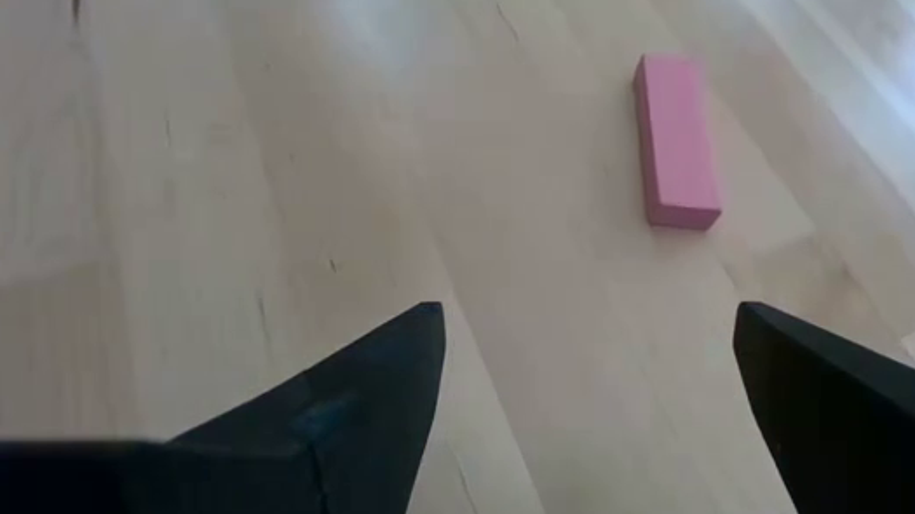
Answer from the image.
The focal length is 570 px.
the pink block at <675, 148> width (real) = 2.6 cm
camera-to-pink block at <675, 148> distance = 21.2 cm
